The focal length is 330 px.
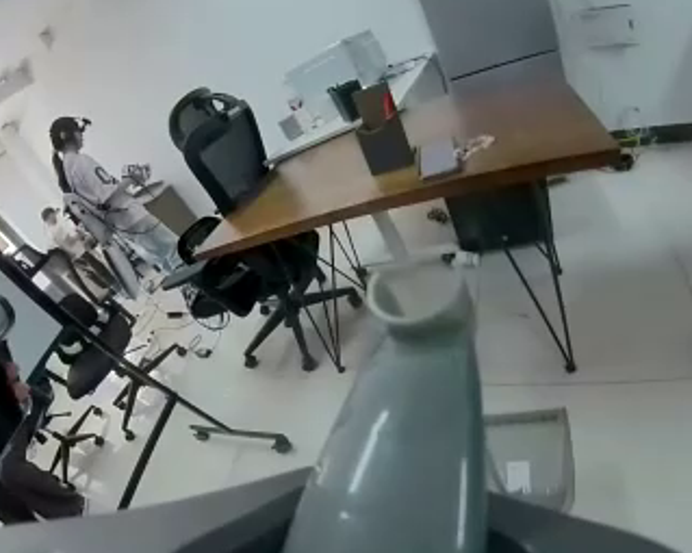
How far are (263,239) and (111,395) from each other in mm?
2316

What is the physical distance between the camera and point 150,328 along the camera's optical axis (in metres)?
2.562

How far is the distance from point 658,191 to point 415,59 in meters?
1.373

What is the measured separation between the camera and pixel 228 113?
1.004m

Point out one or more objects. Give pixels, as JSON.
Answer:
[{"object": "pan", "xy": [541, 456]}]

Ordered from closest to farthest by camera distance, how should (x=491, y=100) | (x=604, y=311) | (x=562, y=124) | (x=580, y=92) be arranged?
1. (x=562, y=124)
2. (x=491, y=100)
3. (x=604, y=311)
4. (x=580, y=92)

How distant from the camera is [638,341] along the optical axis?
80.2 centimetres

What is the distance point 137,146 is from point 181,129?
2497 mm

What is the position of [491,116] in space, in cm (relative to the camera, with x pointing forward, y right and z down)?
(64.7, 31.3, -35.7)

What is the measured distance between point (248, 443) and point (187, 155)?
43.64 inches

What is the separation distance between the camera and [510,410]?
872 mm

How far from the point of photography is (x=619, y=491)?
56.3 cm

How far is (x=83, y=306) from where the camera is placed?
1.718 m

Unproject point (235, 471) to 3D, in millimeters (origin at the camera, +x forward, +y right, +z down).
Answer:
(1161, -457, 780)

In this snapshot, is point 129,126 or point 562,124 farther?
point 129,126

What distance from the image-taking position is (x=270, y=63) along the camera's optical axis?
199.0 centimetres

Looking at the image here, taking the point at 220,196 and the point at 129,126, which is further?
the point at 129,126

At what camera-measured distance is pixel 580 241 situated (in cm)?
119.8
